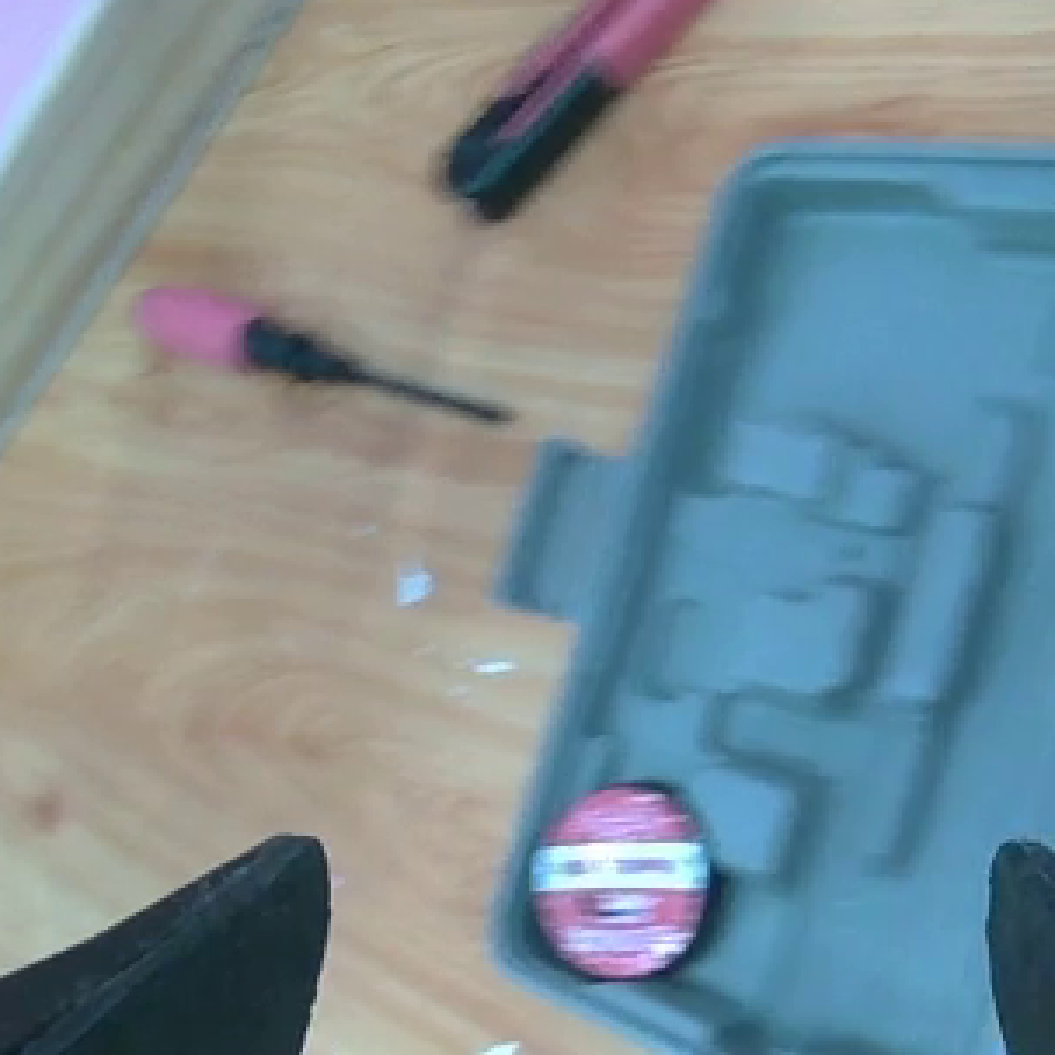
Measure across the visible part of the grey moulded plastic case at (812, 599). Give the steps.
Real size ≈ 20.1 cm
Endpoints: (676, 1053), (949, 147)
Size in the image = √((949 − 676)² + (1053 − 147)²) = 946 px
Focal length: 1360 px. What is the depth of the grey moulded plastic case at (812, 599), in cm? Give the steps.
Depth = focal length × real size ÷ size in the image = 1360 × 20.1 ÷ 946 = 28.9 cm
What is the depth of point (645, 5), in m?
0.358
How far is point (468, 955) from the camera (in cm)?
34.6
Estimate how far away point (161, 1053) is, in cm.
10.5
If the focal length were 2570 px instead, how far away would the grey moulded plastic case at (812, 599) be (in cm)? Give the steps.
Depth = focal length × real size ÷ size in the image = 2570 × 20.1 ÷ 946 = 54.6 cm
